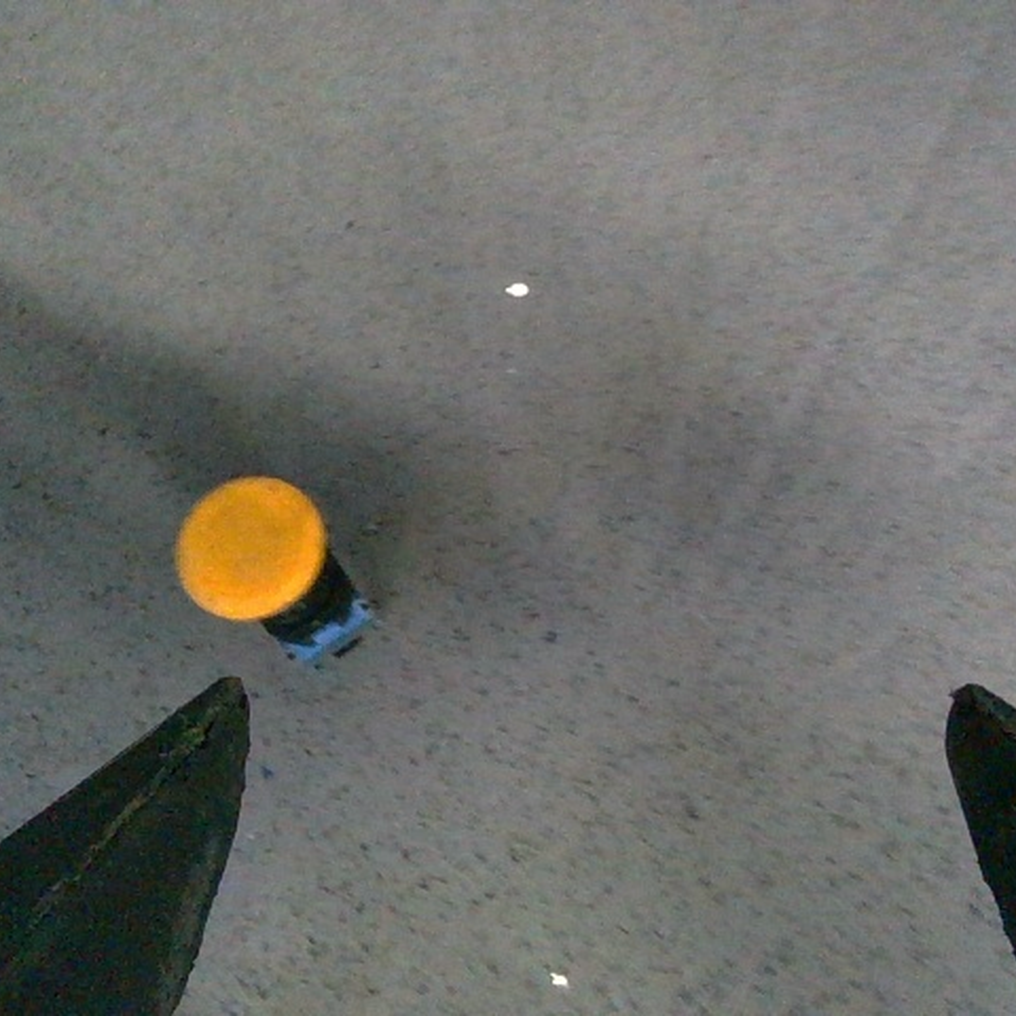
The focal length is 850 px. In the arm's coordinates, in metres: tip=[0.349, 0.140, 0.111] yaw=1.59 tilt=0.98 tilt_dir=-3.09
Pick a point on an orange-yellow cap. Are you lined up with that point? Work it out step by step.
Orange-yellow cap: pixel (255, 538)
Where the gripper would land if lowered straight down: (573, 838)
Offset right in the picture: about -0.081 m
Offset up in the picture: about 0.064 m
Picture right, in the arm's axes = (cos(yaw), sin(yaw)) = (cos(1.59), sin(1.59)) = (-0.019, 1.000)
Picture up, in the arm's axes = (-sin(yaw), cos(yaw)) = (-1.000, -0.019)
Move = offset right * picture right + offset up * picture up = -0.081 * (-0.019, 1.000) + 0.064 * (-1.000, -0.019) = (-0.062, -0.082) m
New position = tip + move = (0.349, 0.140) + (-0.062, -0.082) = (0.287, 0.058) m
Length of the move = sqrt((-0.062)^2 + (-0.082)^2) = 0.103 m
Lined up (within 0.02 m)? 0.103 >= 0.02, so no
